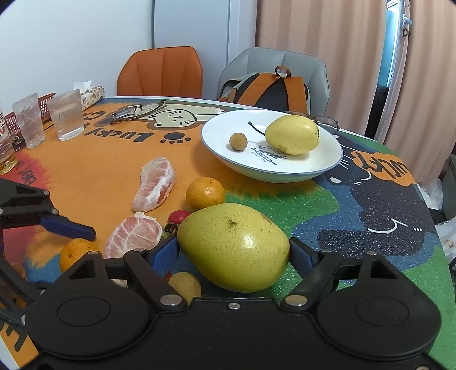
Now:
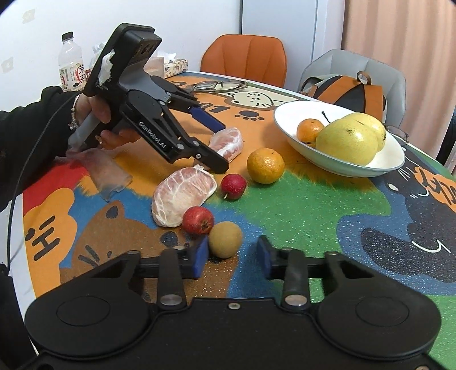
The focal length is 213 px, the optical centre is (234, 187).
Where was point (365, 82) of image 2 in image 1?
[284, 75]
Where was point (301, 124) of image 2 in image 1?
[232, 140]
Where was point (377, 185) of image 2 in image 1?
[320, 183]
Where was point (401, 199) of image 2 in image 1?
[346, 190]
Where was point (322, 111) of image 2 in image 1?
[249, 122]
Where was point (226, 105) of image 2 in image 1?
[149, 131]
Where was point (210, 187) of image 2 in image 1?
[156, 233]
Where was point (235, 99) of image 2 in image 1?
[157, 121]
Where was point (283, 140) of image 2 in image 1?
[216, 161]
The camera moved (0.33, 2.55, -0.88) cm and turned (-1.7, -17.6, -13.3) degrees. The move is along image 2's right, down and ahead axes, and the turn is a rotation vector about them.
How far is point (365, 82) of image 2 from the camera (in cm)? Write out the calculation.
In image 1: (284, 75)
Lens distortion: too large to triangulate
Depth ≈ 60.6 cm
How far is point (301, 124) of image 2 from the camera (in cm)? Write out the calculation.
In image 1: (232, 140)
Lens distortion: too large to triangulate
Depth ≈ 26.3 cm
